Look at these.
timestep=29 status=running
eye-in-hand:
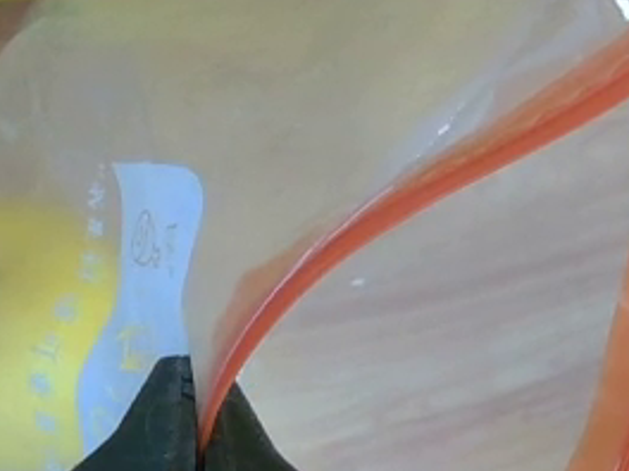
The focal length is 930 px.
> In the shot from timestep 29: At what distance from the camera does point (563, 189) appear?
Approx. 0.474 metres
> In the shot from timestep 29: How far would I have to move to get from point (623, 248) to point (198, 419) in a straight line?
Approx. 0.412 metres
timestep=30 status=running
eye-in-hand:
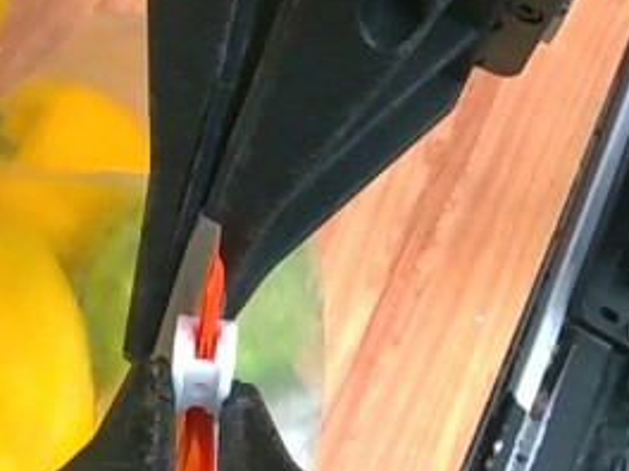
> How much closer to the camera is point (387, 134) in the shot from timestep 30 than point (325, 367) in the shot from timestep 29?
0.238 metres
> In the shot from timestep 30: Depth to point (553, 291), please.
Approx. 0.487 metres
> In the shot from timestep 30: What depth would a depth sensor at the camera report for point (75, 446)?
Approx. 0.240 metres
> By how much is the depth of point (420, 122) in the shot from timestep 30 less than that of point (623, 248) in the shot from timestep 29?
0.319 metres
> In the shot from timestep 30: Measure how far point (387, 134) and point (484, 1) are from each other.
Approx. 0.033 metres
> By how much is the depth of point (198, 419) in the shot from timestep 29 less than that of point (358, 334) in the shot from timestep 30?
0.323 metres
